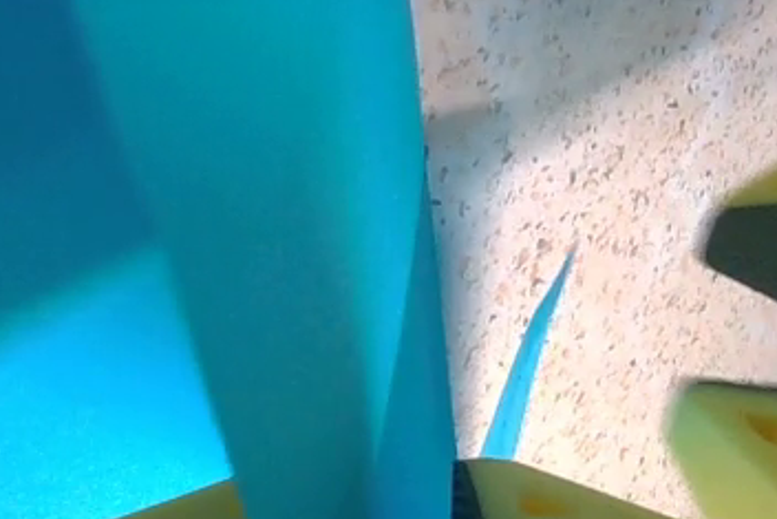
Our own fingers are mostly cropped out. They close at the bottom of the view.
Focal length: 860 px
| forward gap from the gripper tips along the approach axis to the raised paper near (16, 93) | 0.7 in |
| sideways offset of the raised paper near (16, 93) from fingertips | 1.6 in left |
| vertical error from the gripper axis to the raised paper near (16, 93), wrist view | 1.5 in up |
